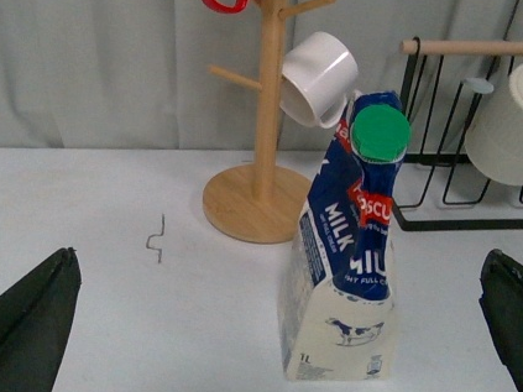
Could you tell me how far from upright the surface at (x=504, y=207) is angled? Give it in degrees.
85

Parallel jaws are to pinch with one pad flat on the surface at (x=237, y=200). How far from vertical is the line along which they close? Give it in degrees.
1

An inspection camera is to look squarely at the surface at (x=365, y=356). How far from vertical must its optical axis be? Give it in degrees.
79

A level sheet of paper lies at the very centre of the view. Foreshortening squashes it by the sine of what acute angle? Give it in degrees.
37

